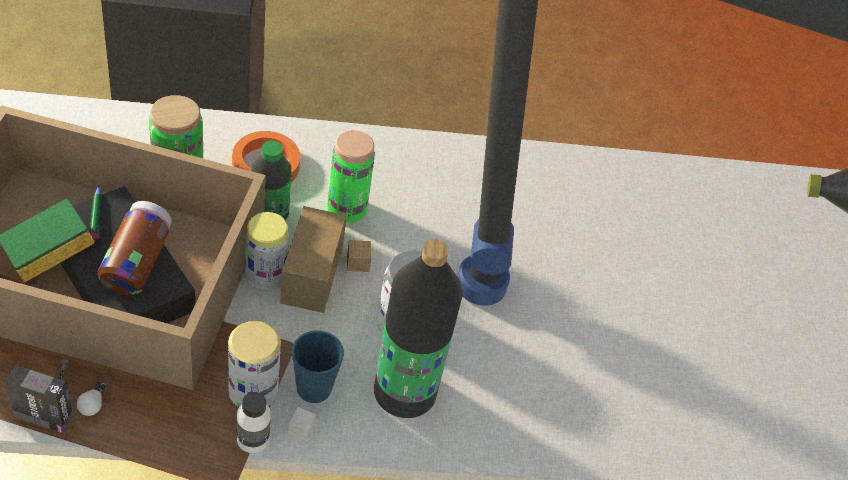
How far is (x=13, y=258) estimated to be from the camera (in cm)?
155.4

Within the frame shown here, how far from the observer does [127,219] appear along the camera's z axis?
5.172ft

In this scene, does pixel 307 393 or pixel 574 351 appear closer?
pixel 307 393

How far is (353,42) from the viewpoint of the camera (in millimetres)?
3454

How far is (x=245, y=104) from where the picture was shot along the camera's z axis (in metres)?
2.796

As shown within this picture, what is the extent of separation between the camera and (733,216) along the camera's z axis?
1.895 metres

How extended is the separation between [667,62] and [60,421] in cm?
256.2

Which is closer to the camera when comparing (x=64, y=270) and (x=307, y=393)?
(x=307, y=393)

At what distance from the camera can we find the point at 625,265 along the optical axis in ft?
5.895

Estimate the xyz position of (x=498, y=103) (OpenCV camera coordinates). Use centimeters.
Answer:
(9.2, -16.8, 142.6)

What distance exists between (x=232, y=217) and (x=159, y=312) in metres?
0.208

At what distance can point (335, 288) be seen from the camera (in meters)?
1.696

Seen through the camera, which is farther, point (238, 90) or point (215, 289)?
point (238, 90)

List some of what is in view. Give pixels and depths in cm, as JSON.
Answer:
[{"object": "cube", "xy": [302, 424], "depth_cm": 151.3}, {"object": "can", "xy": [254, 361], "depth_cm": 145.5}]

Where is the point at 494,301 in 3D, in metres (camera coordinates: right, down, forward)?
(0.104, 0.091, 1.705)

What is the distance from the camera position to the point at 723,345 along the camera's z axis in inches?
67.76

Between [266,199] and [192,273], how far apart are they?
0.501ft

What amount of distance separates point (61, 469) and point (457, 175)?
1.173m
